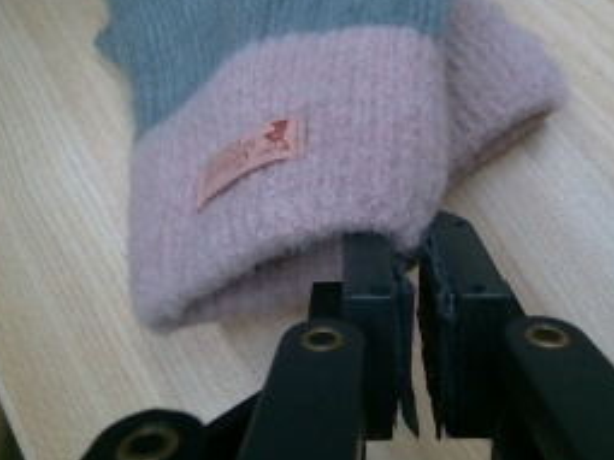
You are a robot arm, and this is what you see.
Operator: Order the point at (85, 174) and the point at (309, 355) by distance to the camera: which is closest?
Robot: the point at (309, 355)
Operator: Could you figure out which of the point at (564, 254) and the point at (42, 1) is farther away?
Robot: the point at (42, 1)
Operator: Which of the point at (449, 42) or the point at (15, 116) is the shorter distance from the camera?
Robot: the point at (449, 42)
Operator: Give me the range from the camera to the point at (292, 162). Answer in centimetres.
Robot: 9.5 centimeters
